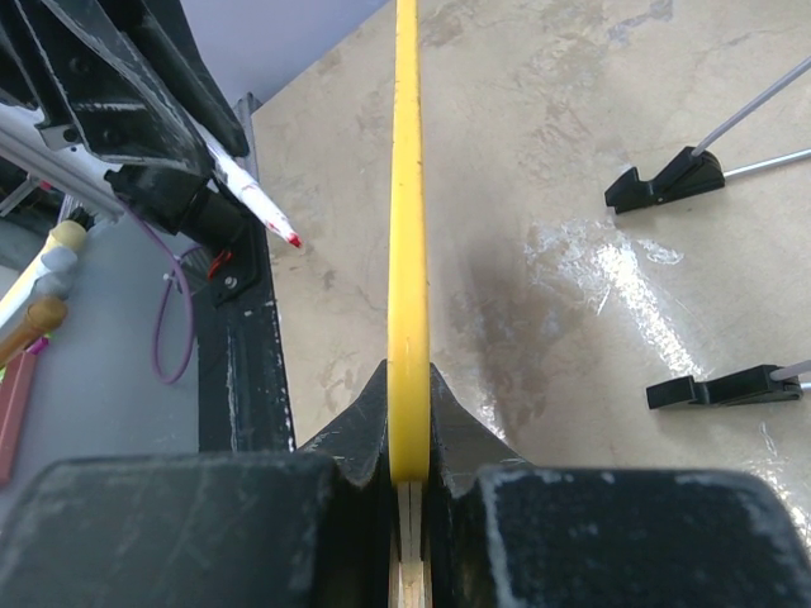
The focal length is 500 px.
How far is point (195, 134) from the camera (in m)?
0.187
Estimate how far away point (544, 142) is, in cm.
43.5
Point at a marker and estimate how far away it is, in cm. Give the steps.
Position in the image: (237, 180)
Edge pixels: (207, 148), (300, 246)
Apparent span = sqrt((300 - 207)^2 + (246 - 148)^2) = 135 px
Real span ≈ 5.4 cm
Depth = focal length * real span / apparent span = 500 * 5.4 / 135 = 20.0 cm
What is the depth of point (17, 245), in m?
1.662
